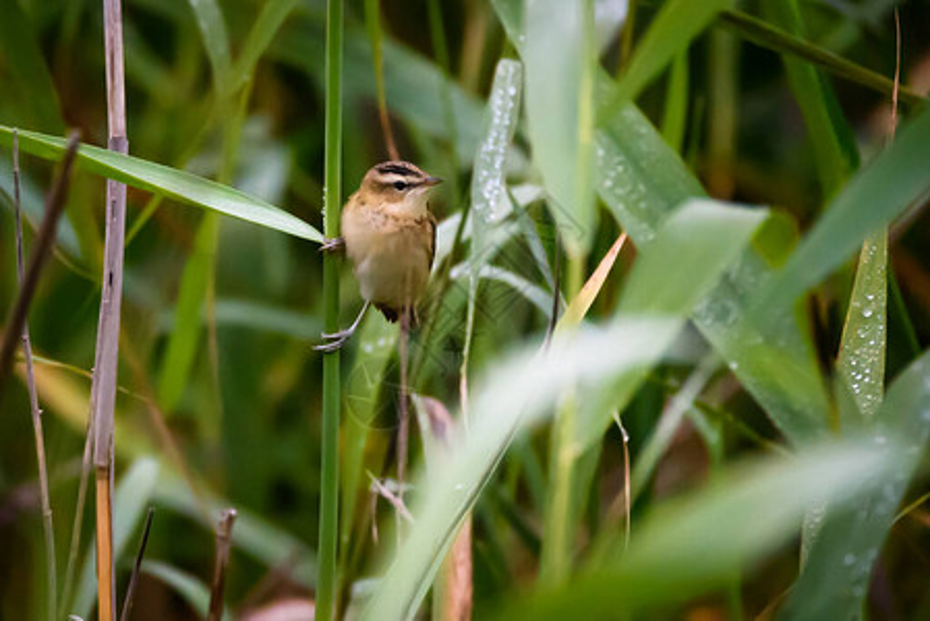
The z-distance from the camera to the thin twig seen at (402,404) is 26.4 in.
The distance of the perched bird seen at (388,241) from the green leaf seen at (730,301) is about 7.0 in.
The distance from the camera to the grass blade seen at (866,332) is 23.8 in.
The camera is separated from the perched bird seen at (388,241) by 29.0 in.
